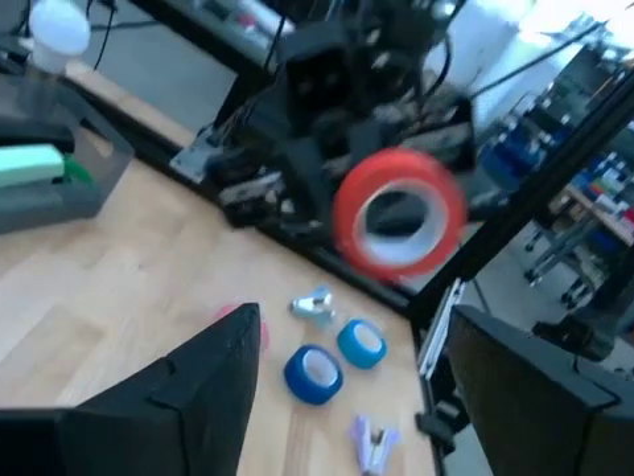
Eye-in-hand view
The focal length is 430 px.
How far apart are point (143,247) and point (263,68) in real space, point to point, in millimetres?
488
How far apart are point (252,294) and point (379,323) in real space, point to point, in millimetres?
215
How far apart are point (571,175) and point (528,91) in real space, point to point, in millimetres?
4550
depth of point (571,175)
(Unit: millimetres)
555
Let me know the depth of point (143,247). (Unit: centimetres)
46.9
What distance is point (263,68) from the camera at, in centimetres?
81.4
